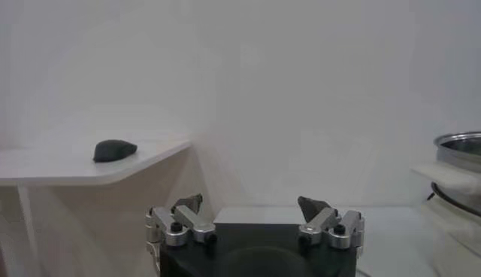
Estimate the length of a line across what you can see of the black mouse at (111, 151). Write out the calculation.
Physical span ≈ 8.0 cm
Endpoints: (95, 151), (135, 151)
Span in pixels = 135 - 95 = 40 px
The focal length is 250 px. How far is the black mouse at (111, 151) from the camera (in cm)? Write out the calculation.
Depth = focal length * physical span / span in pixels = 250 * 8.0 / 40 = 50.0 cm
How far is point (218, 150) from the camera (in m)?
0.705
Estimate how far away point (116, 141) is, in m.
0.536
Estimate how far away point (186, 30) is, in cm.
65.3
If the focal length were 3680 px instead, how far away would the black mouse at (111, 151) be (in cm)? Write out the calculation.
Depth = focal length * physical span / span in pixels = 3680 * 8.0 / 40 = 736.0 cm
